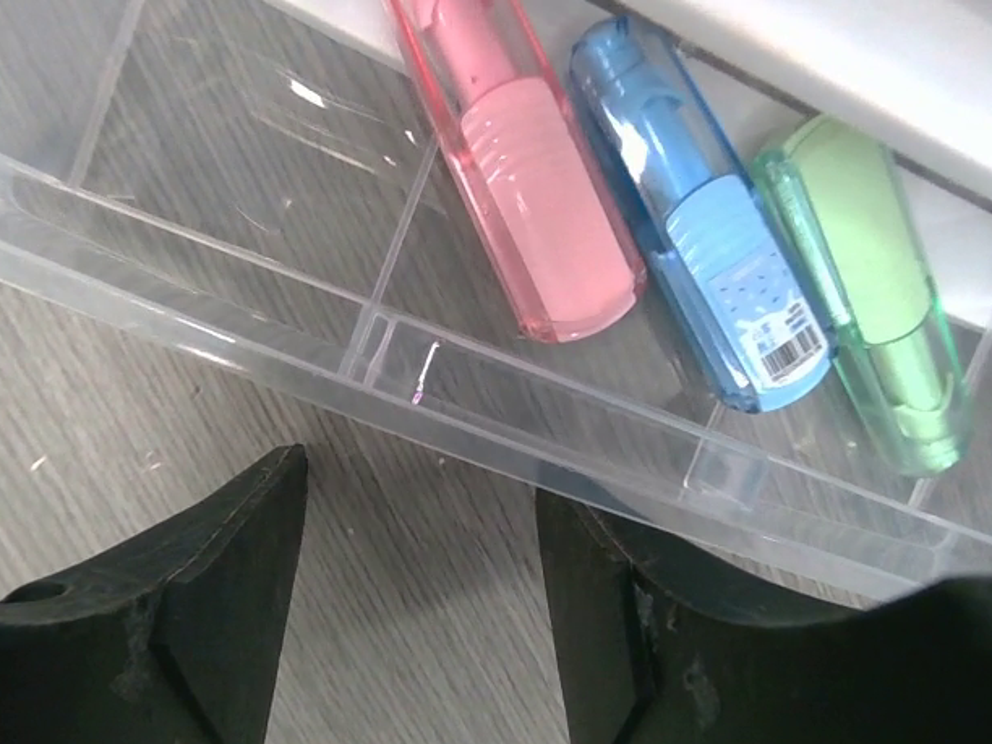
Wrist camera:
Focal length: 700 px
L/R offset to the pink marker at <556, 242>:
right by 2.7 cm
L/R offset to the green marker at <824, 174>:
right by 8.3 cm
L/R offset to the blue marker at <748, 315>:
right by 6.7 cm
